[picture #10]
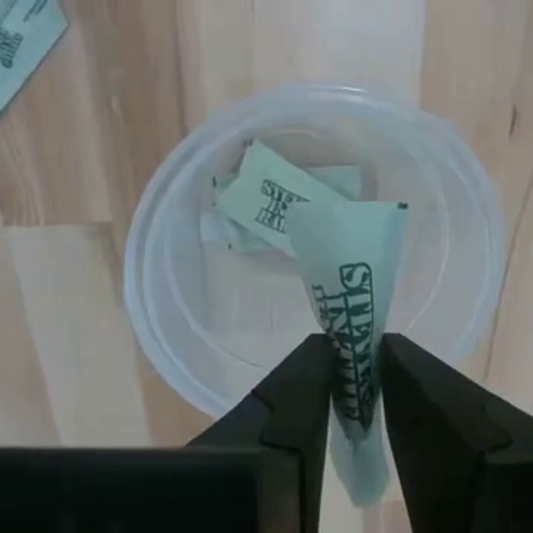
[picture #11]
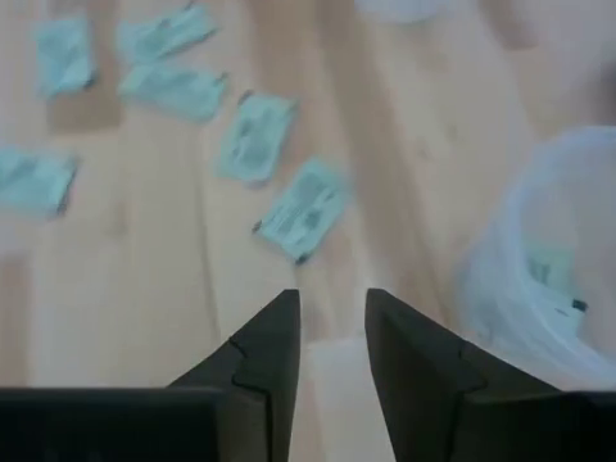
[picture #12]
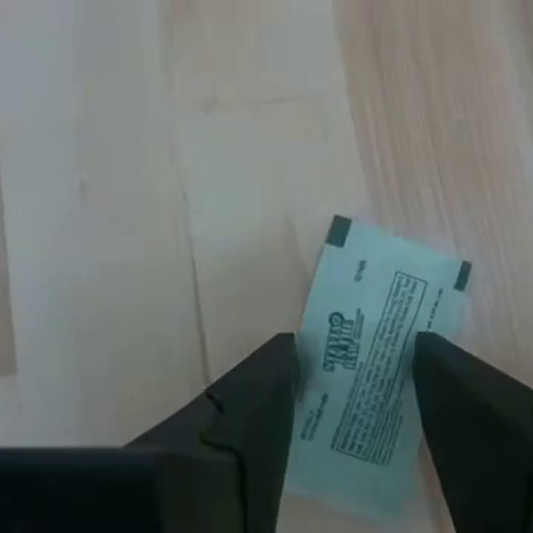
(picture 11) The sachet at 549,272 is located 17 centimeters from the end effector's fingertips.
